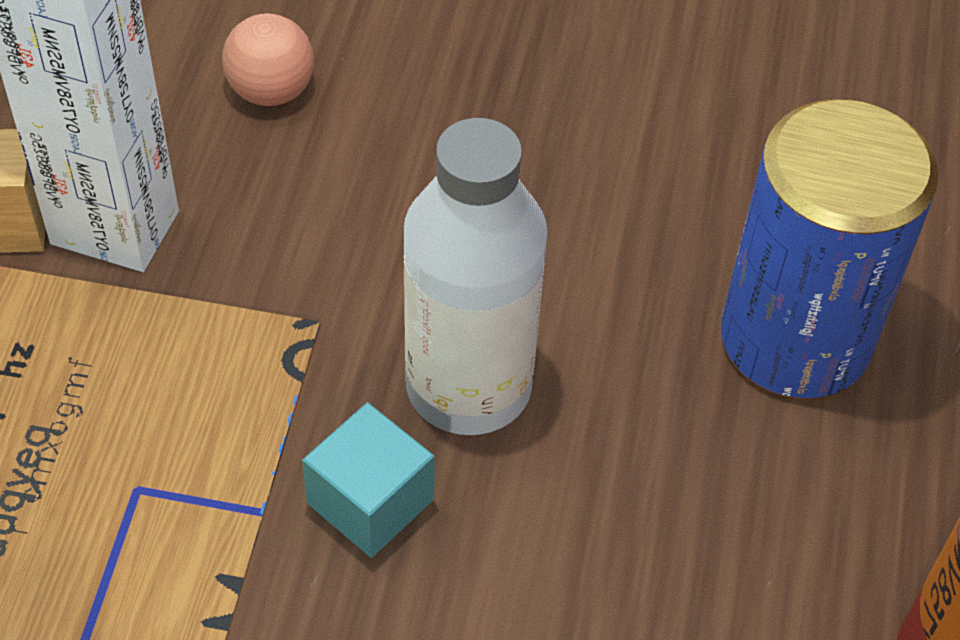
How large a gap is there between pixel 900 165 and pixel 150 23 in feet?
1.274

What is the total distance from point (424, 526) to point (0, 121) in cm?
29.3

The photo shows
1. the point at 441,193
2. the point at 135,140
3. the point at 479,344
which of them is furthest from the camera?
the point at 135,140

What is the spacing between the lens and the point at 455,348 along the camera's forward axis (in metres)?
0.659

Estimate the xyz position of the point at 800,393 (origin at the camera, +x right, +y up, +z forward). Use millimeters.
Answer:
(135, -31, 717)

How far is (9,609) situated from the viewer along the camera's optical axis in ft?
2.154

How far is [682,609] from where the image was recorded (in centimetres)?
66.7

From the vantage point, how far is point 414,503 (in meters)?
0.677

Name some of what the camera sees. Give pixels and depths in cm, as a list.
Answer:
- ball (268, 59): 77.9 cm
- can (825, 246): 63.7 cm

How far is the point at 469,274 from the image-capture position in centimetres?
62.3

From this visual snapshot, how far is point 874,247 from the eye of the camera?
2.086ft

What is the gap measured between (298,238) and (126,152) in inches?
3.94

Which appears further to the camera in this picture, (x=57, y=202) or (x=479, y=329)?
(x=57, y=202)

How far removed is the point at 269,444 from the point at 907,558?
0.262 m

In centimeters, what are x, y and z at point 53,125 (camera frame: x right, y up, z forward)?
(-17.2, 7.8, 68.7)

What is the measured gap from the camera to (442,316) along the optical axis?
645mm

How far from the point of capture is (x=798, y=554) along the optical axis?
26.88 inches

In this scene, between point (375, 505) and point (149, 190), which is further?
point (149, 190)
